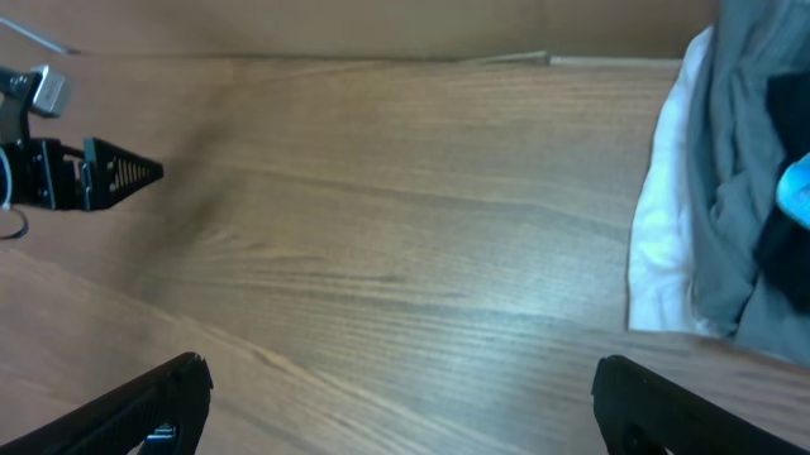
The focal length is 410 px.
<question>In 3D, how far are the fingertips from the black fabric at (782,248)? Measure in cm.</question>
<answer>27.3</answer>
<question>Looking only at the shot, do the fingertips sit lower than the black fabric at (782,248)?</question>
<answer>yes</answer>
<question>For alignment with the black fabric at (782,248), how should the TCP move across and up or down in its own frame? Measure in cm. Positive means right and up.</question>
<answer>(22.7, -4.2)</answer>
